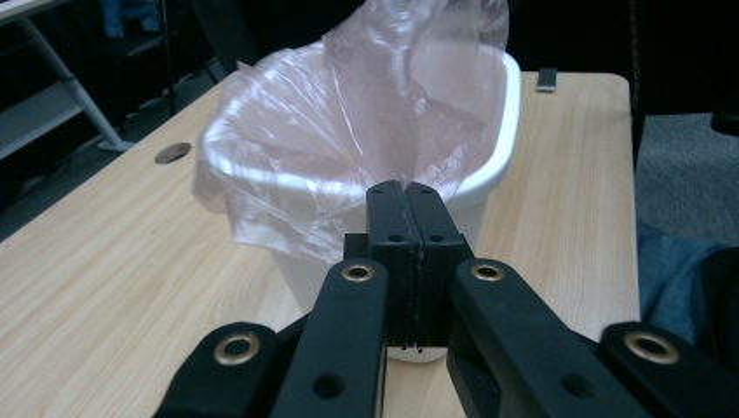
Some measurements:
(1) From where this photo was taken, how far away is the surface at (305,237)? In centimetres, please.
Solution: 16.7 centimetres
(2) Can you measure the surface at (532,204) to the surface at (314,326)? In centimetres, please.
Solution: 30.2 centimetres
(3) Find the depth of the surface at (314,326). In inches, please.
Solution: 2.4 inches
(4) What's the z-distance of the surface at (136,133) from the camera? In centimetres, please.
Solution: 201.3 centimetres
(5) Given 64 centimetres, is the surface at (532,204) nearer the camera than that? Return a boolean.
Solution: true
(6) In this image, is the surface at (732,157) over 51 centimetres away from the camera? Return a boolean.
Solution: true
